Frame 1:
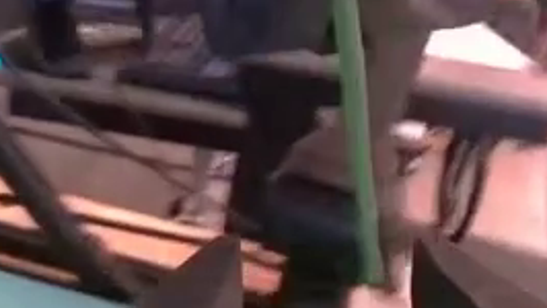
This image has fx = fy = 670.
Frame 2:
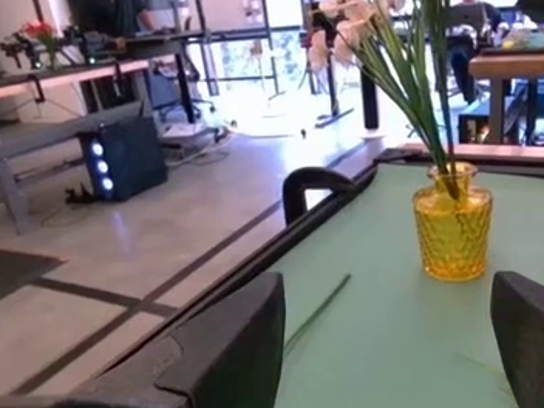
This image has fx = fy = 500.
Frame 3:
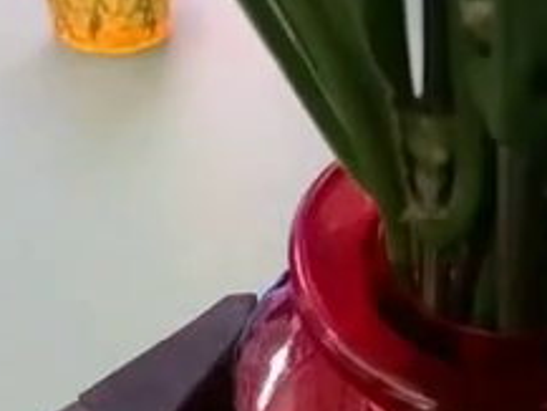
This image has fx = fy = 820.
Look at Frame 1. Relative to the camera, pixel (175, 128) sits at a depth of 79cm.
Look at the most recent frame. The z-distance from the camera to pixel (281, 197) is 34cm.
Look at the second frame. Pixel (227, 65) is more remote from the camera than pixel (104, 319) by 332cm.
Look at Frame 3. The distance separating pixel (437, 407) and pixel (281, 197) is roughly 27cm.
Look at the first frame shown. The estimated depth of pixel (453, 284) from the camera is 9cm.
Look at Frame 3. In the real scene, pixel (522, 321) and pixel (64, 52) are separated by 40cm, point to point.
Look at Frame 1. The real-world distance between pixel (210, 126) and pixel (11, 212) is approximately 29cm.
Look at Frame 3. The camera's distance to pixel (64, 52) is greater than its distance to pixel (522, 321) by 37cm.
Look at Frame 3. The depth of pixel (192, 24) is 47cm.
